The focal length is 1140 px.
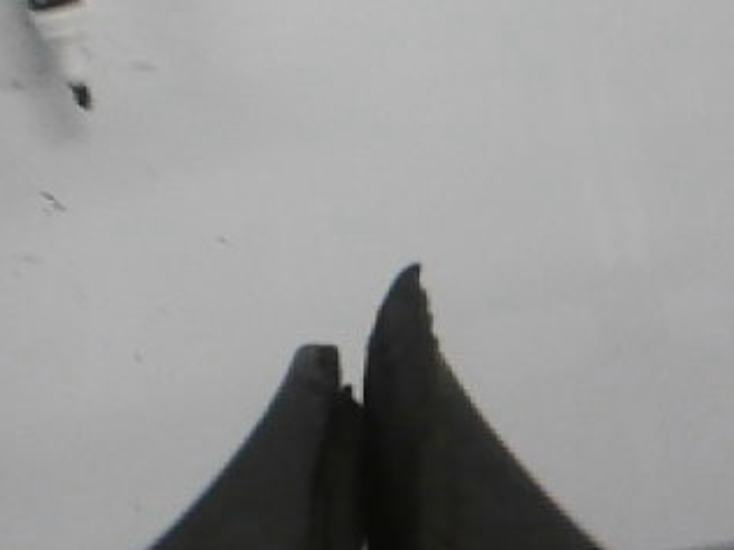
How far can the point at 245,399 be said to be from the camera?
40.5 cm

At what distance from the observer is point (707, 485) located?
45.0 centimetres

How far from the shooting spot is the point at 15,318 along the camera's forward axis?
1.243 feet

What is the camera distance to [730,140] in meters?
0.392

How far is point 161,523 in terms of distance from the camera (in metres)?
0.419

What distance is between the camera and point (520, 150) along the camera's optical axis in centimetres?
38.2

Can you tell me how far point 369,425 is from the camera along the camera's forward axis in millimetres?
116

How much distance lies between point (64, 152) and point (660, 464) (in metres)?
0.249

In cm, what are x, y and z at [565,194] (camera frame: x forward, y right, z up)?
(39.2, 6.8, 2.8)

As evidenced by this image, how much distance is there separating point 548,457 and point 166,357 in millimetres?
147

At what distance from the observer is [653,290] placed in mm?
412

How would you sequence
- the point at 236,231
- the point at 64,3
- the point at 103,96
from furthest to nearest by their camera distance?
the point at 236,231, the point at 103,96, the point at 64,3

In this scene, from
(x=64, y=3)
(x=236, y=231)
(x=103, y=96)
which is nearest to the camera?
(x=64, y=3)

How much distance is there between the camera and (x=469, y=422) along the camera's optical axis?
4.05 inches

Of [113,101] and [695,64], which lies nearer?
[113,101]

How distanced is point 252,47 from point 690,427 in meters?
0.220

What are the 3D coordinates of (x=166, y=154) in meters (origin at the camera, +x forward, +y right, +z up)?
(0.364, -0.064, 0.038)

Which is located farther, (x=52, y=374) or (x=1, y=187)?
(x=52, y=374)

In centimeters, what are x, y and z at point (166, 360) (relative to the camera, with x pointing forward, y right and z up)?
(39.4, -6.8, -2.9)

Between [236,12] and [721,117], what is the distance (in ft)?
0.554

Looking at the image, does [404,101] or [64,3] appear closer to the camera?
[64,3]

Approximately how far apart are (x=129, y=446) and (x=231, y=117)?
4.87 inches

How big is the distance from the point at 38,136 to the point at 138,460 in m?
0.122
